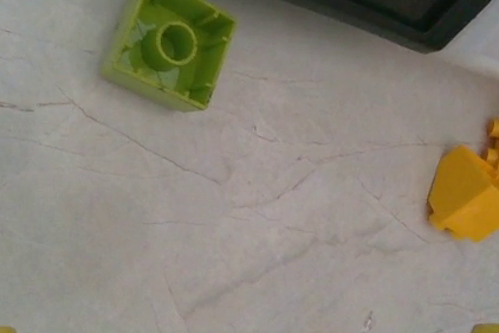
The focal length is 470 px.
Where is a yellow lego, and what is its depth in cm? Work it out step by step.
Location: (471, 199)
Edges: (439, 164), (490, 232)
Size in the image = √((490 - 439)² + (232 - 164)²) = 85 px
Actual size ≈ 4.1 cm
Distance = focal length × actual size / size in the image = 470 × 4.1 / 85 = 22.7 cm
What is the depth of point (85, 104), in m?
0.150
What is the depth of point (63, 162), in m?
0.148
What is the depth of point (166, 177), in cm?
16.5
